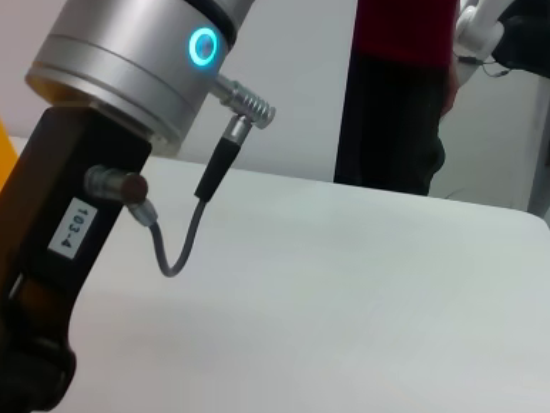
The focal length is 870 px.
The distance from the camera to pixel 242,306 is 53.7 centimeters.
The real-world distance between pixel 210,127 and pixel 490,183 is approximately 191.5 centimeters.
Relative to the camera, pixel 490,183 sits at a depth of 262.7 centimeters.
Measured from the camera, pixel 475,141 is 260.8 centimeters away.
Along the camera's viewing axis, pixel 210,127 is 85.2 centimeters out.
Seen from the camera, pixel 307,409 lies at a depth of 43.0 centimeters.
